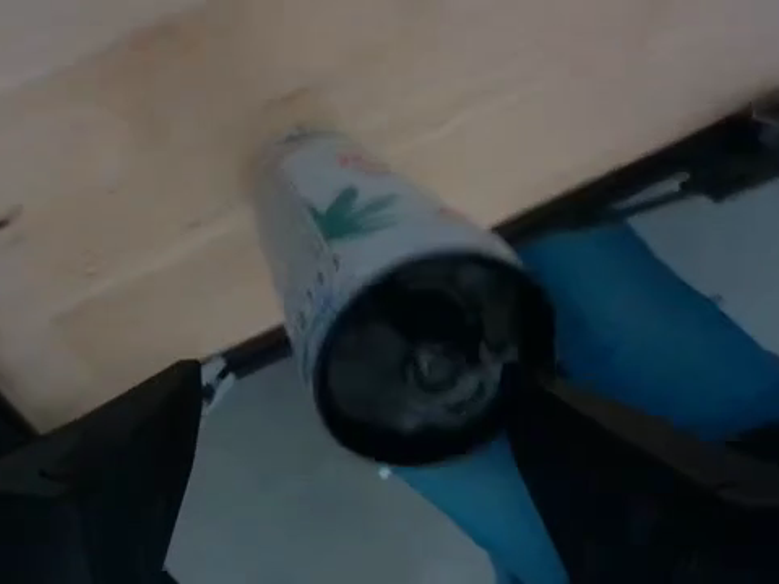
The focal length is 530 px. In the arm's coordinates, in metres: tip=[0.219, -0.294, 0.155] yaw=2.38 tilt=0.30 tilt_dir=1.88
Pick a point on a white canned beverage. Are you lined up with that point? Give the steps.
White canned beverage: pixel (413, 302)
Where the gripper would land: (350, 368)
Gap right in the image: about 0.014 m
Gap up in the image: about 0.013 m
Image right, in the arm's axes = (cos(yaw), sin(yaw)) = (cos(2.38), sin(2.38)) = (-0.724, 0.690)
Image up, in the arm's axes = (-sin(yaw), cos(yaw)) = (-0.690, -0.724)
Move = gap right * image right + gap up * image up = 0.014 * (-0.724, 0.690) + 0.013 * (-0.690, -0.724) = (-0.019, 0.000) m
Target = tip + move = (0.219, -0.294) + (-0.019, 0.000) = (0.200, -0.294) m
Length of the move = sqrt((-0.019)^2 + 0.000^2) = 0.019 m
Lined up (within 0.02 m)? 0.019 < 0.02, so yes
